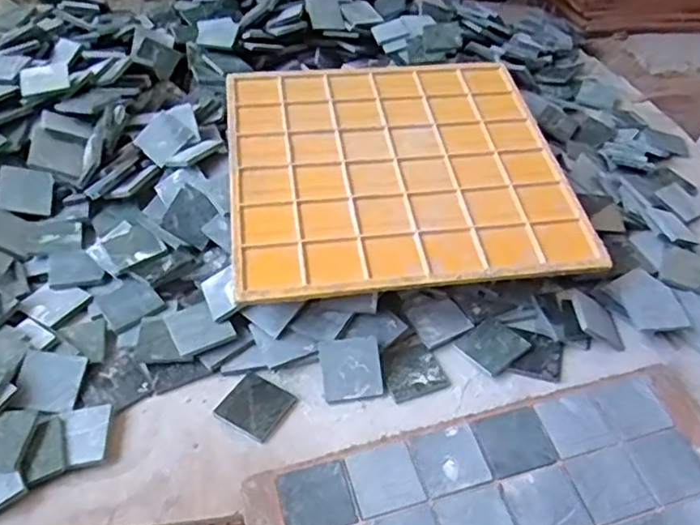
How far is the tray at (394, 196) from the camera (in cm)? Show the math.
Opposite edges: (232, 271), (607, 249)
True span ≈ 36.9 cm
Apparent span = sqrt((607 - 232)^2 + (271 - 249)^2) = 376 px
Focal length ≈ 630 px
Distance from the camera = focal length * true span / apparent span = 630 * 36.9 / 376 = 61.8 cm
